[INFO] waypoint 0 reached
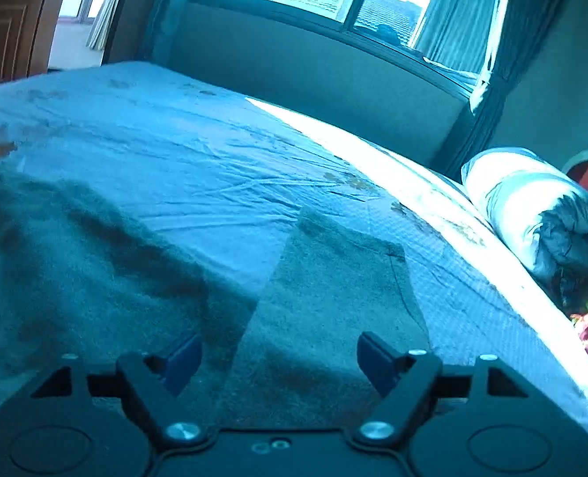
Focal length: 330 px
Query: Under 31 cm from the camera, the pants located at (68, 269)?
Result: Yep.
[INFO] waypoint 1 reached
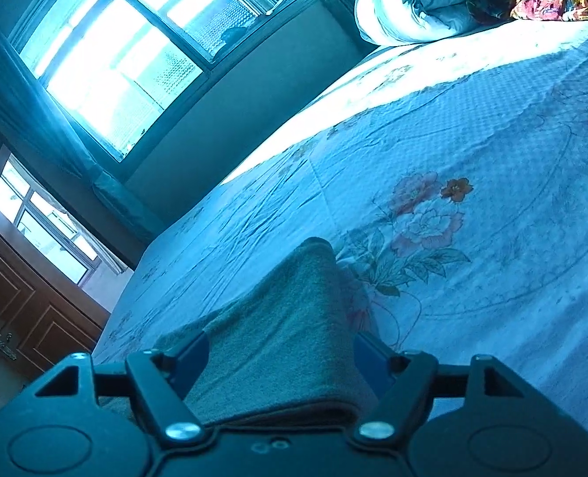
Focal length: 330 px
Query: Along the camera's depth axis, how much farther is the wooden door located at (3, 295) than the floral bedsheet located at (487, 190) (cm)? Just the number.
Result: 143.0
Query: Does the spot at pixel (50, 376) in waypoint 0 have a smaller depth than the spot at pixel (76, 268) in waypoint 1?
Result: Yep.
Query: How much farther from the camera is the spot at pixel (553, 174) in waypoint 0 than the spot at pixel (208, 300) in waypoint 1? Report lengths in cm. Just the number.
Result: 19.4
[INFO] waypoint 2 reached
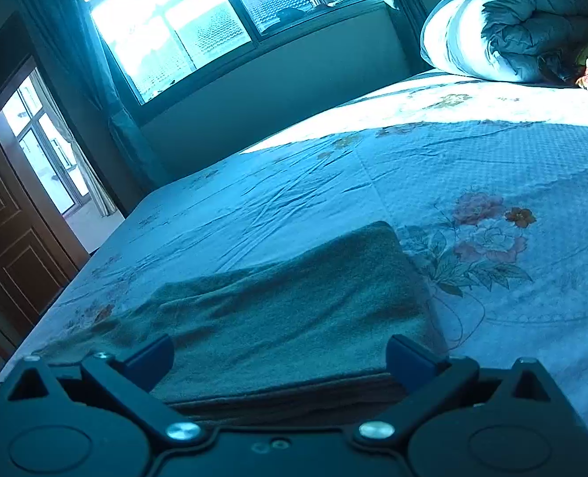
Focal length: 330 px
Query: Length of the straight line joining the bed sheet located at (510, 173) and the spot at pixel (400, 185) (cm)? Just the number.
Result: 14.8
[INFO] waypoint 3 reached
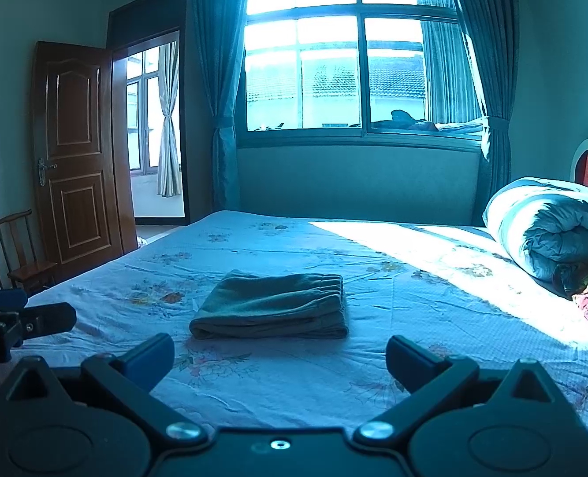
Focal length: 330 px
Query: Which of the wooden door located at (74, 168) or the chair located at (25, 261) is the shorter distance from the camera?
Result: chair
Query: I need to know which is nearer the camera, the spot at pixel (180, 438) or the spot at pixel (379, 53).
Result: spot at pixel (180, 438)
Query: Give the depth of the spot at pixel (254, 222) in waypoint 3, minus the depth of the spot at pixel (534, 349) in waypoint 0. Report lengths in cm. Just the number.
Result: 120.3
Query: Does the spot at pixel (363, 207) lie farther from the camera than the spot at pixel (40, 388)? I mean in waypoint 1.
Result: Yep.
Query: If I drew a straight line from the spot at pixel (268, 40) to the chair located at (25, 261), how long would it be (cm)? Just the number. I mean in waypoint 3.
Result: 235.3
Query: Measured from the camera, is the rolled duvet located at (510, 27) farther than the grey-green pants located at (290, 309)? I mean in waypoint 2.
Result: Yep.
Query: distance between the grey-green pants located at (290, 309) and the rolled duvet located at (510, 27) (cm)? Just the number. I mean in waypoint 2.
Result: 79.5
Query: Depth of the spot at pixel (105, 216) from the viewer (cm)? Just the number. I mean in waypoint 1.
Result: 179.4
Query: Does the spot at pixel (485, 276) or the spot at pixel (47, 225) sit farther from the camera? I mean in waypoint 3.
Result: spot at pixel (47, 225)
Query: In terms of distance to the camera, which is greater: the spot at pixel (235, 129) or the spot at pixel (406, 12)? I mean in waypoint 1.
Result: spot at pixel (235, 129)
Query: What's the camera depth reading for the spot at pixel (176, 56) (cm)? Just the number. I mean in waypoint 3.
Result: 350.0
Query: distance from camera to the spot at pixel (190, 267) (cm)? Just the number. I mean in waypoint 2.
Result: 50.3
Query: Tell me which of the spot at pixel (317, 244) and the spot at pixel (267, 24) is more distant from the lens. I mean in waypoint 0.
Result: spot at pixel (267, 24)
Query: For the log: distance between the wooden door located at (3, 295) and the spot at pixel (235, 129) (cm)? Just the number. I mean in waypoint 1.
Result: 203.4
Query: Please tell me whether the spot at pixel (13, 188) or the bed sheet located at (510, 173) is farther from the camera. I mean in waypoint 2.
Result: spot at pixel (13, 188)
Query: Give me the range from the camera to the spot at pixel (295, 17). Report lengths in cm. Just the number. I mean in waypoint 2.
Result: 176.1
